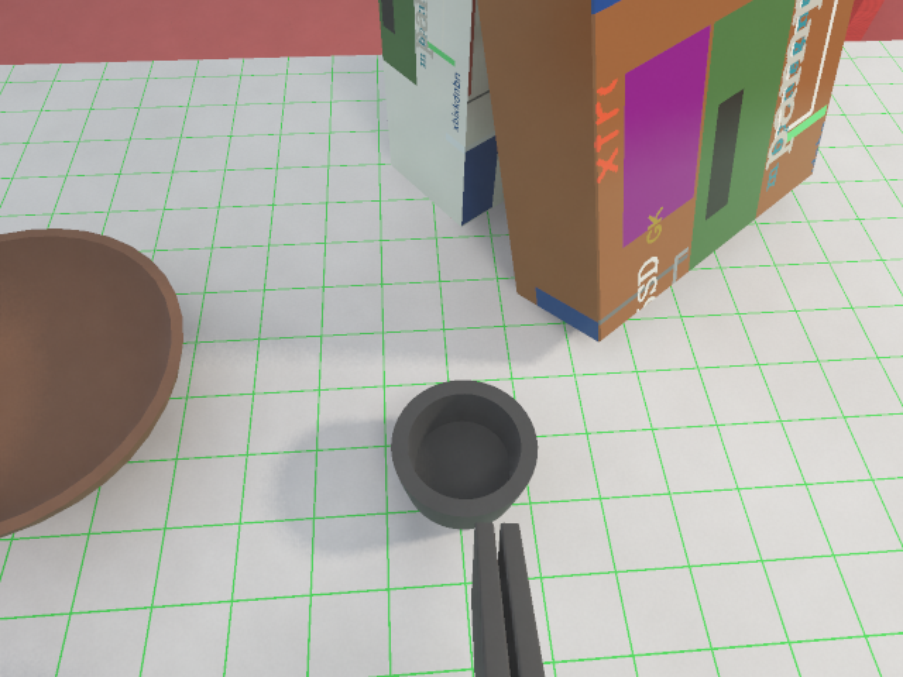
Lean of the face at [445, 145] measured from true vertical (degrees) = 0
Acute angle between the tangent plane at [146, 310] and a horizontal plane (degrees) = 53
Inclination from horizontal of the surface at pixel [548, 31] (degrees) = 90
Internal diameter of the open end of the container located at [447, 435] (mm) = 29
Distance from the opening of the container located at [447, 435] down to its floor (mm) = 13
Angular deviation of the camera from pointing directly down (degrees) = 33
